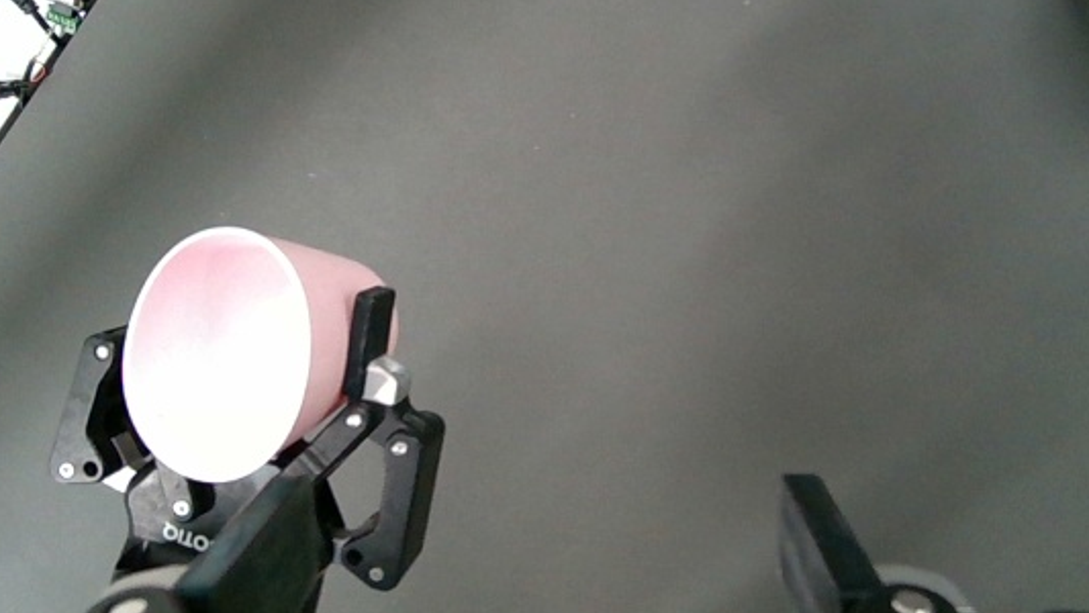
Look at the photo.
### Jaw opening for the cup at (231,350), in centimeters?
8.4 cm

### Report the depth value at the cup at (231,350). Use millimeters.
318 mm

